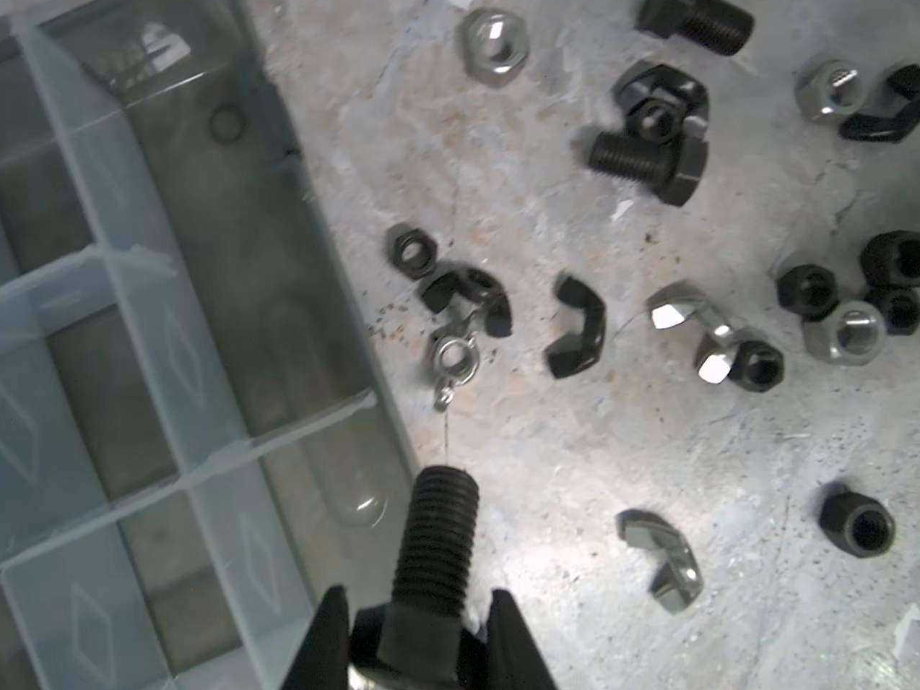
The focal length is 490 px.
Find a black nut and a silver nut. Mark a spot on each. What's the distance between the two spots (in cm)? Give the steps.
Black nut: at (900, 253), depth ~ 20.1 cm
Silver nut: at (495, 42), depth ~ 20.2 cm
Gap in the image plane ~ 18.6 cm
Depth gap = 20.2 - 20.1 = 0.1 cm
Distance = sqrt(gap in the image plane**2 + depth gap**2) = sqrt(18.6**2 + 0.1**2) = 18.6 cm
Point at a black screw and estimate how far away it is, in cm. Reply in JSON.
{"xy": [688, 11], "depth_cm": 18.9}
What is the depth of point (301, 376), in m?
0.204
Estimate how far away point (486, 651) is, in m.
0.083
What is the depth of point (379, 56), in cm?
20.9
